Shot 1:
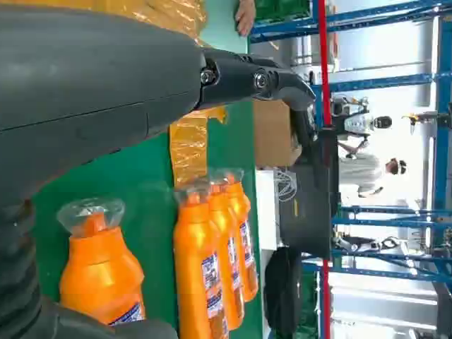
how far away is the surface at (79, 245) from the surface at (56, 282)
About 0.05 m.
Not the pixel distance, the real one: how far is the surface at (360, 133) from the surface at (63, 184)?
About 3.58 m.
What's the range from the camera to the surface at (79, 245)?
About 0.28 m.
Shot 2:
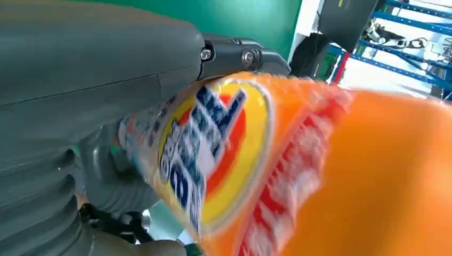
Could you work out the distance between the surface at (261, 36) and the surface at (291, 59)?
About 0.36 m.
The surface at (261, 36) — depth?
About 0.60 m.
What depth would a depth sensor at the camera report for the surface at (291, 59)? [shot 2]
About 0.92 m.
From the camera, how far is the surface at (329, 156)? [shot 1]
About 1.38 m.
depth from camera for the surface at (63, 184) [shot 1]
About 0.30 m.
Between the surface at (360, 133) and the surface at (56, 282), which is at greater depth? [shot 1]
The surface at (360, 133).
